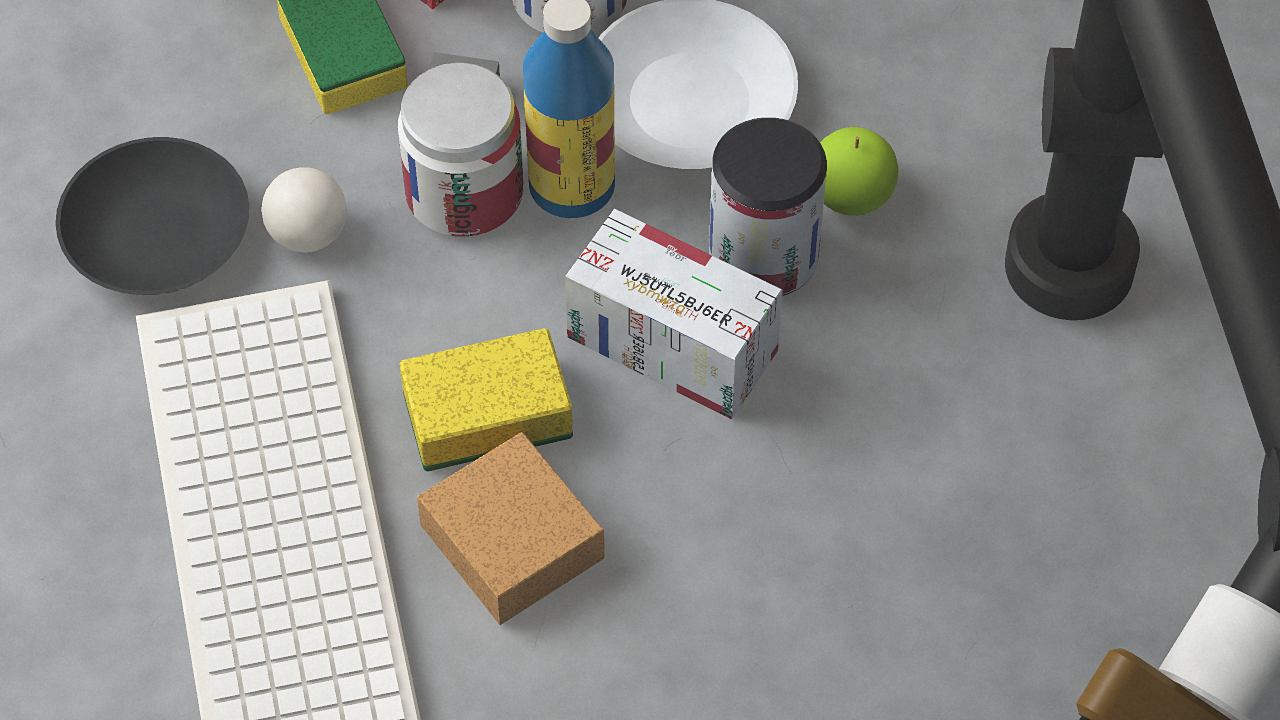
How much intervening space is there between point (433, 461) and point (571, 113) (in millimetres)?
242

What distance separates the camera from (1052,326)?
1.962m

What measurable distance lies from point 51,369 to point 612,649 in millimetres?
423

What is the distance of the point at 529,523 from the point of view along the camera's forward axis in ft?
6.028

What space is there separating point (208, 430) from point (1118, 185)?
602 mm

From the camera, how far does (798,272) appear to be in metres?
1.954

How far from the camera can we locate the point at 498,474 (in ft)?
6.090

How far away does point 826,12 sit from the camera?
2.105 metres

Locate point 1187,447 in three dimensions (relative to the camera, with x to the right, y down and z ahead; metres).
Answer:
(0.355, 0.057, 1.912)

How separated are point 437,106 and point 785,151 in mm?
231

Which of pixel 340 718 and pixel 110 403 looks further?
pixel 110 403

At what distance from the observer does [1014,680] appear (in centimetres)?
182.2

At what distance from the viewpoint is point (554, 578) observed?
1841mm

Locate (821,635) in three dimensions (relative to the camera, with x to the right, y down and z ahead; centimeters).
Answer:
(11.3, 17.2, 183.8)

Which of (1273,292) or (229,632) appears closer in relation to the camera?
(1273,292)

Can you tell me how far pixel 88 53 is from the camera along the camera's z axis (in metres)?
2.083

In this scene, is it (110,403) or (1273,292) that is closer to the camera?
(1273,292)
